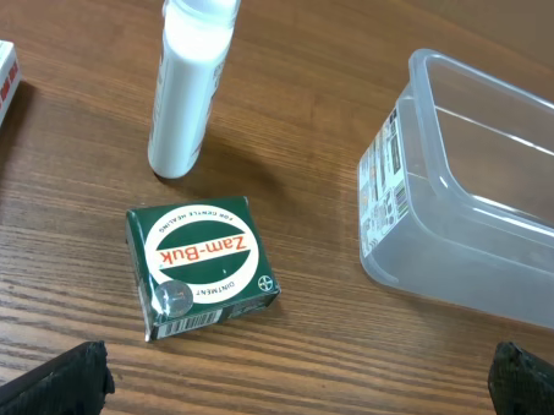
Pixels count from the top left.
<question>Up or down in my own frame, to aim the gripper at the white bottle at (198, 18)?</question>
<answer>Up</answer>
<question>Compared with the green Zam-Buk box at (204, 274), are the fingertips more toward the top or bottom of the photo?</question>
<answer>Bottom</answer>
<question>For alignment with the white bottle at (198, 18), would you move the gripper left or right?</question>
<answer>Left</answer>
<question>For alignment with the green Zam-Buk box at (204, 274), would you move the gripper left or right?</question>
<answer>Left</answer>
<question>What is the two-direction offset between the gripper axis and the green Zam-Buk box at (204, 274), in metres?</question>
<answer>Left by 0.045 m, then down by 0.033 m</answer>
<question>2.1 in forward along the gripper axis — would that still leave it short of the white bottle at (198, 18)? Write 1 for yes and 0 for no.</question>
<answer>1</answer>
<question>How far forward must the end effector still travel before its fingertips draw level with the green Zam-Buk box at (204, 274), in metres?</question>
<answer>0.087 m</answer>
